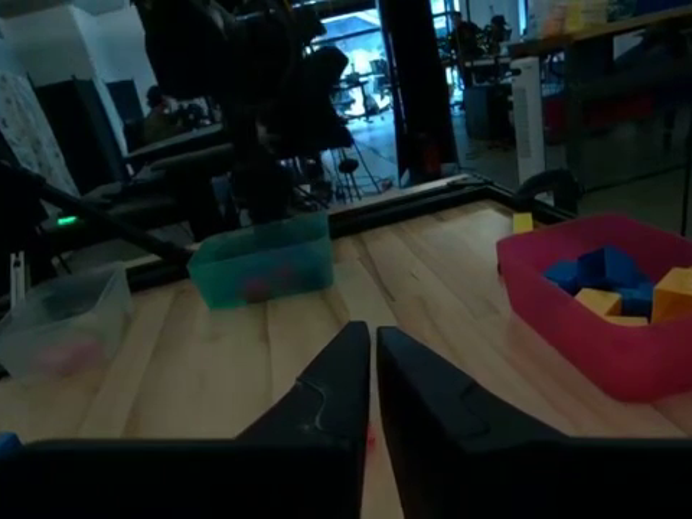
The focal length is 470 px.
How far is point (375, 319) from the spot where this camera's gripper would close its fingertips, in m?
0.40

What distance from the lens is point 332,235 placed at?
0.76 m

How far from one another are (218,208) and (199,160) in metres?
0.12

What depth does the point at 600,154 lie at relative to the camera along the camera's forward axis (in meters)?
3.65

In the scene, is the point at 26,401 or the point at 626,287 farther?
the point at 26,401

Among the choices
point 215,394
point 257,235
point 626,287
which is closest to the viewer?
point 626,287

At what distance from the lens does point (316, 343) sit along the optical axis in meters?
0.48

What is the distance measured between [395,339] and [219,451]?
0.212ft

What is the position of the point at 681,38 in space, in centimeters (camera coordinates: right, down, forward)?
(222.1, -146.7, 317.0)

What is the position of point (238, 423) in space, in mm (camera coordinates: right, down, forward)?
(-90, 137, 389)

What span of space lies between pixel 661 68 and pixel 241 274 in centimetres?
339.6

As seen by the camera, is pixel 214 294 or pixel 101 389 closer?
pixel 101 389

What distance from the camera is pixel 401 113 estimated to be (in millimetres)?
3968

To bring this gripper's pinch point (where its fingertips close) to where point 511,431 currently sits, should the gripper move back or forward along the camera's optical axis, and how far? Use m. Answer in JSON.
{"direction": "back", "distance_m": 0.049}

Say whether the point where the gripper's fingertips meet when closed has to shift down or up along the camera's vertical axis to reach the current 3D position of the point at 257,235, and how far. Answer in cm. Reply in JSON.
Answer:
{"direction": "up", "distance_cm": 5.4}

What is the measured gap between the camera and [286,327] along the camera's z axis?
0.53m

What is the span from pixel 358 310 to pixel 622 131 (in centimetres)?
393.1

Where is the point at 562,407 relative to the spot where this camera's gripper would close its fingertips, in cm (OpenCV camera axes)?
(14.6, 8.5, 22.5)

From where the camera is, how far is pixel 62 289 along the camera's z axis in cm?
65.5

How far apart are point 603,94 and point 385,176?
1.81m

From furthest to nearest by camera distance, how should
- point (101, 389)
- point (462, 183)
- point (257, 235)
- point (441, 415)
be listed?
point (462, 183) → point (257, 235) → point (101, 389) → point (441, 415)

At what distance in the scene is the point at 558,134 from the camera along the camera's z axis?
10.534 ft

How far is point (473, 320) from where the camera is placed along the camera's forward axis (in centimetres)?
46.2

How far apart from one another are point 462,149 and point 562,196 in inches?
165.19

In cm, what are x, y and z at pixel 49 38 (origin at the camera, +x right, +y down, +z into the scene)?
(-307.3, -229.3, 473.9)

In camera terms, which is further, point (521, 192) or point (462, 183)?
point (462, 183)

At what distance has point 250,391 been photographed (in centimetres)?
42.7
